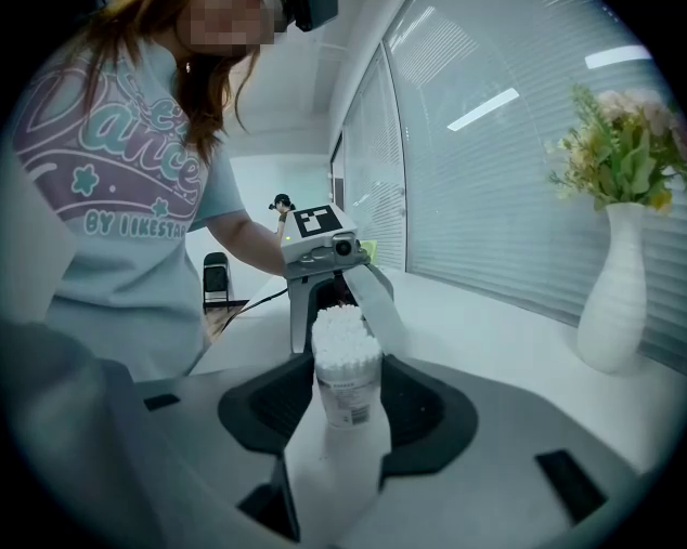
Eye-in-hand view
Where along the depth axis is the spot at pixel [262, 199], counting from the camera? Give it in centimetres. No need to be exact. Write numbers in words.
Two hundred thirty-two centimetres

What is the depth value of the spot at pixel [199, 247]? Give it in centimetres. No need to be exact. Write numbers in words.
Two hundred twenty-five centimetres

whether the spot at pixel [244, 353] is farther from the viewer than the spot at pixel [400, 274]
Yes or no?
No

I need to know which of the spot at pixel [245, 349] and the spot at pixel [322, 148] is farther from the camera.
The spot at pixel [322, 148]

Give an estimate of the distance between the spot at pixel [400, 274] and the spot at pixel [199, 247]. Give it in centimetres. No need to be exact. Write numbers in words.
Three hundred thirteen centimetres

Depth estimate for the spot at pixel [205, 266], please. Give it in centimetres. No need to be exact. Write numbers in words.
Two hundred twenty-nine centimetres

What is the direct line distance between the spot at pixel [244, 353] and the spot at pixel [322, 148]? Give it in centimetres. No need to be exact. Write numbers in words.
Three hundred two centimetres

